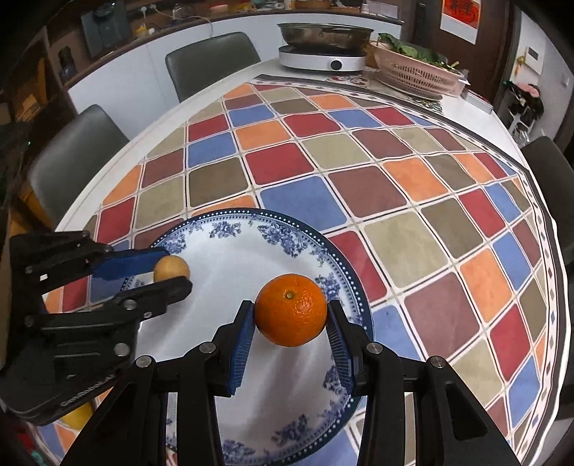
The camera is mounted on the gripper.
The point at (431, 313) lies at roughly 154 millimeters from the camera.
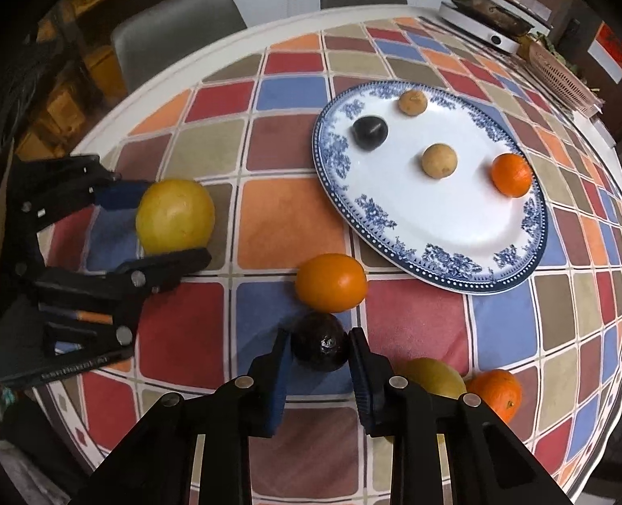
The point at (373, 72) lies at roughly 233 millimeters from the camera.
